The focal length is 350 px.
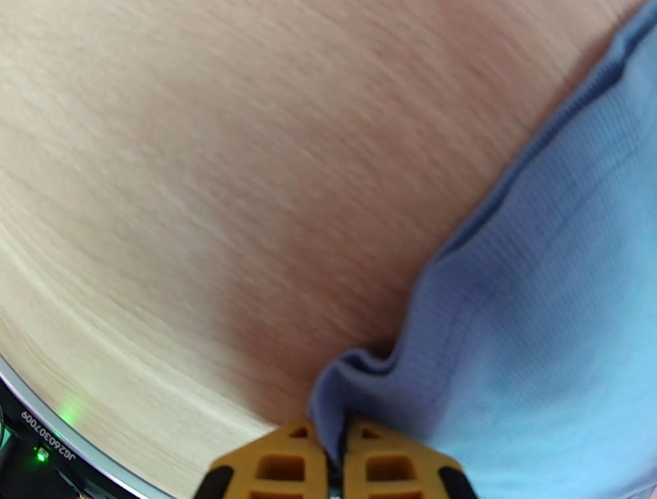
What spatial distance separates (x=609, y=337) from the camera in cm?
7.2

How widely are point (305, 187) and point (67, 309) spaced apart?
3.35 inches

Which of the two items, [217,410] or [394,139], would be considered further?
[217,410]

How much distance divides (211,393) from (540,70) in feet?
0.375

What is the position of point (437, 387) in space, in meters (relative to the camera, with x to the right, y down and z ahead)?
(0.026, 0.032, 0.077)

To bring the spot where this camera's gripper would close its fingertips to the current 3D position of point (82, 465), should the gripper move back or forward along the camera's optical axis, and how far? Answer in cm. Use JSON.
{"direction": "forward", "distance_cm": 4.2}

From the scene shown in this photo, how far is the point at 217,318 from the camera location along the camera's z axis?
77mm

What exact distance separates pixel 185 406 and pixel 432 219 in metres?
0.089

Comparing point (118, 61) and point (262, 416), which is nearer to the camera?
point (118, 61)

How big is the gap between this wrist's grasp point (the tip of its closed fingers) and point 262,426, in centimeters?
2.4

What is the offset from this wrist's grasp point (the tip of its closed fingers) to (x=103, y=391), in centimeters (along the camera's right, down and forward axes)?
(-8.6, 0.1, 0.6)

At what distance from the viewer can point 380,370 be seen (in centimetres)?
7.8

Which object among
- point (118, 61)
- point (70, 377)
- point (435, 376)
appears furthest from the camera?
point (70, 377)

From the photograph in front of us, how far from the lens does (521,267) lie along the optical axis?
6.5 centimetres

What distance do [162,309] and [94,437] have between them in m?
0.108

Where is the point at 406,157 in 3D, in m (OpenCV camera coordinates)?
(0.014, -0.018, 0.061)

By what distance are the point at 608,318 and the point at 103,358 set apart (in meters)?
0.152

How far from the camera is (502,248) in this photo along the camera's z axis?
6.4 cm

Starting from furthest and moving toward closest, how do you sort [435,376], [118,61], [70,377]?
[70,377], [435,376], [118,61]

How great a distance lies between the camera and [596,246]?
6.2cm

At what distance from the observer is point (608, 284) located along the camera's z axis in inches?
2.58

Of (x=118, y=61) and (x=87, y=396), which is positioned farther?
(x=87, y=396)

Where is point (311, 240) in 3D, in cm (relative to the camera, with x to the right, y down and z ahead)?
(-0.4, -0.3, 6.8)

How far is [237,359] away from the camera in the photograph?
0.082 metres

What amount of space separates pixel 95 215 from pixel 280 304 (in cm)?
5.1

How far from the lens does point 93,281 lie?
7.7 centimetres

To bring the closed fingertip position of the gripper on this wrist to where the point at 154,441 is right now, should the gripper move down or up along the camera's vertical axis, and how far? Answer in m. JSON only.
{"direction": "down", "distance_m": 0.023}
